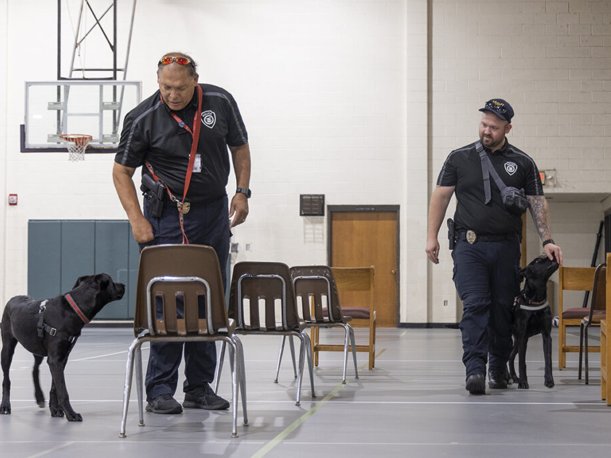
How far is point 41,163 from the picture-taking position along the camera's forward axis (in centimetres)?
2618

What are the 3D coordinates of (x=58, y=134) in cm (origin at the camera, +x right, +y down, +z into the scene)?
(-370, -141, 2294)

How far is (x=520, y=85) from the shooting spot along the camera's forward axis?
25.5m

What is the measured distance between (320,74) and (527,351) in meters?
10.9

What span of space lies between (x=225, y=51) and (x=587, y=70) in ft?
20.0

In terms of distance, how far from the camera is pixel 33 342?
7.01m

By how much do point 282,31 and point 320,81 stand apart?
1113 millimetres

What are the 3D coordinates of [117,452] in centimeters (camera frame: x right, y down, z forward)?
(-67, 79, 545)

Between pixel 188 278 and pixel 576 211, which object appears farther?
pixel 576 211

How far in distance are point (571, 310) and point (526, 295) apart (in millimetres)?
3347

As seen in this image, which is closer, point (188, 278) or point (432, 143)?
point (188, 278)

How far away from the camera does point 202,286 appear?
6229 mm

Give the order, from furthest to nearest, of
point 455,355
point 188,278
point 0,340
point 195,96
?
point 0,340, point 455,355, point 195,96, point 188,278

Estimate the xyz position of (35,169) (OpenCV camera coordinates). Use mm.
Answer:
(-4605, -1017, 26153)

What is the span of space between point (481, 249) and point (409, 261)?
16.2m

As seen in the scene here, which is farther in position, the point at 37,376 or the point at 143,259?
the point at 37,376

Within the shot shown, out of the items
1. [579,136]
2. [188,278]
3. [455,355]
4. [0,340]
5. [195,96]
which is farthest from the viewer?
[579,136]

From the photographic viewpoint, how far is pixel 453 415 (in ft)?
24.0

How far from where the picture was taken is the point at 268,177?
2589cm

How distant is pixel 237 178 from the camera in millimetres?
8205

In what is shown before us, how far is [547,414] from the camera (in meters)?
7.36

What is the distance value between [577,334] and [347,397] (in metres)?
14.2

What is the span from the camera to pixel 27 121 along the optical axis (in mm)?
22916
